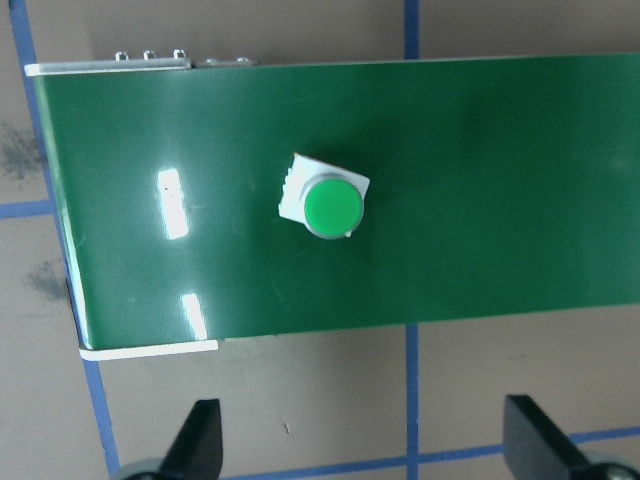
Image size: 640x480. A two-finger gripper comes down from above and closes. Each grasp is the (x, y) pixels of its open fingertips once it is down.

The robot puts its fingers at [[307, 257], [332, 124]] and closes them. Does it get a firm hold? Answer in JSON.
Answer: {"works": true}

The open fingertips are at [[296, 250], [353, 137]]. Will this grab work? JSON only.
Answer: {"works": true}

